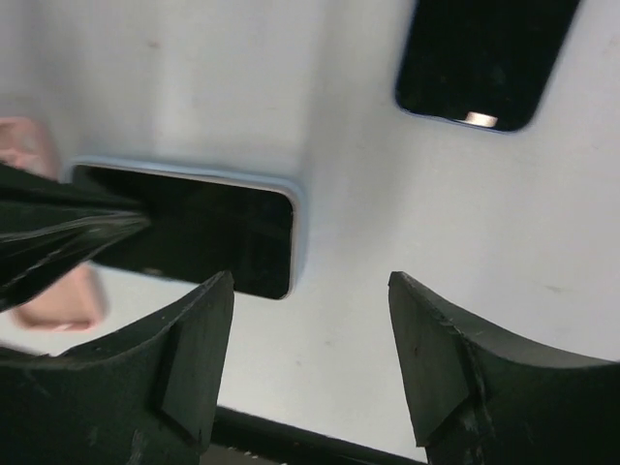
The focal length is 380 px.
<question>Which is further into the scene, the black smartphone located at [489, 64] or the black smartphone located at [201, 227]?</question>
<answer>The black smartphone located at [201, 227], it's more distant.</answer>
